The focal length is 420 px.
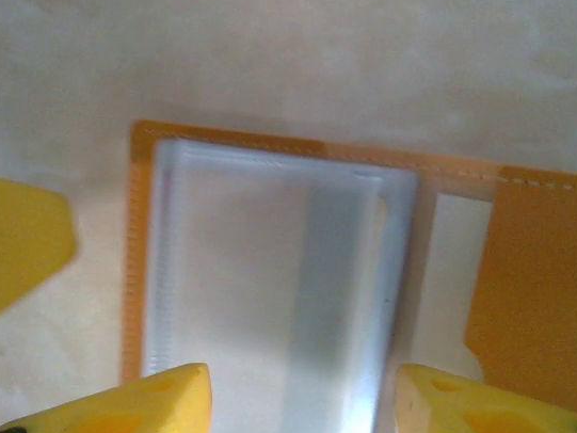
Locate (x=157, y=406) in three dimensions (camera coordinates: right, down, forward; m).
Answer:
(-0.022, 0.032, 0.070)

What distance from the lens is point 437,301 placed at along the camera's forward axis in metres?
0.11

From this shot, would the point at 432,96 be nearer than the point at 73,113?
Yes

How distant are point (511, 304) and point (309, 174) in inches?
2.23

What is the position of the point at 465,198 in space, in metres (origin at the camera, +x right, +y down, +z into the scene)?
(0.043, -0.004, 0.100)

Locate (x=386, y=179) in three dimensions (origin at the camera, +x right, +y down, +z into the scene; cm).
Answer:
(2.3, -0.9, 9.9)

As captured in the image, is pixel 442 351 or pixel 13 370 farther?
pixel 13 370

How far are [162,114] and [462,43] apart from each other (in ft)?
0.29

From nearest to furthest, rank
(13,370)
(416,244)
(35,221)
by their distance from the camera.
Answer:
(35,221) < (416,244) < (13,370)

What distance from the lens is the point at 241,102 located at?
121mm

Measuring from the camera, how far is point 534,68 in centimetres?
9.3

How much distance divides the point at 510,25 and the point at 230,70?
0.07 m

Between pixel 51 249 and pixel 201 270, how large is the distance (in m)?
0.04

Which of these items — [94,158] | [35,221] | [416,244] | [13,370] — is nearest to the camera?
[35,221]

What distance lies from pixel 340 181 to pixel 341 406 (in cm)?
6.0

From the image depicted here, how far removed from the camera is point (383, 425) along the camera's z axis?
0.354 feet

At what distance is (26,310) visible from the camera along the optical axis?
167 mm

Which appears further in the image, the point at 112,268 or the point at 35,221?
the point at 112,268

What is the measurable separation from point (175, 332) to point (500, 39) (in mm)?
117

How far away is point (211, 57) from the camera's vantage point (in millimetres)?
123

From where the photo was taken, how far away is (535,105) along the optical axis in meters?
0.09

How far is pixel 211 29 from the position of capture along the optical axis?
4.80 inches

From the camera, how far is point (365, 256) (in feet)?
0.34
